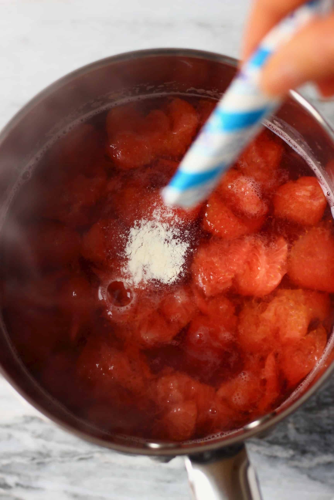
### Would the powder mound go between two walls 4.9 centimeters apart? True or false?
True

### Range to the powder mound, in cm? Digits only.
28.5

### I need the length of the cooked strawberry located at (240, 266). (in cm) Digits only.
4.0

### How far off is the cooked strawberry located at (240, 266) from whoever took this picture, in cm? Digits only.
27.7

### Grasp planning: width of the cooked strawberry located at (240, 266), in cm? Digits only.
2.4

